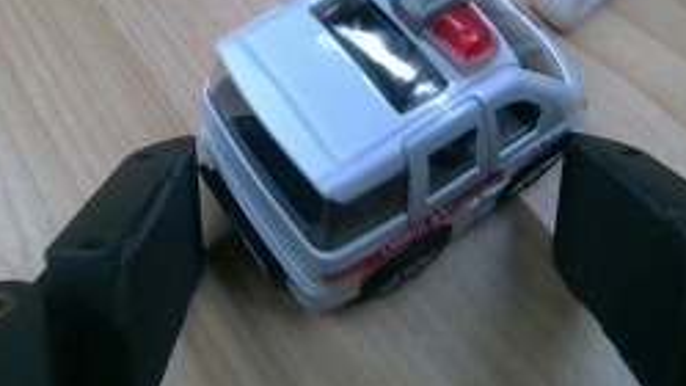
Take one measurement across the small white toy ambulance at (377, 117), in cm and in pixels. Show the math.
Real span ≈ 5.1 cm
Edge pixels: (229, 216), (527, 18)
Apparent span = sqrt((527 - 229)^2 + (216 - 18)^2) = 358 px
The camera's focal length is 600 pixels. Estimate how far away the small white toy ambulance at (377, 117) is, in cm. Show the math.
Distance = focal length * real span / apparent span = 600 * 5.1 / 358 = 8.5 cm
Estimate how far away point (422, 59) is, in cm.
7.8
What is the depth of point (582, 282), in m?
0.09
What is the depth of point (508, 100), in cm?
7.8
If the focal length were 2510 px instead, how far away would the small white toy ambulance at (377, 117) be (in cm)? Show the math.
Distance = focal length * real span / apparent span = 2510 * 5.1 / 358 = 35.8 cm
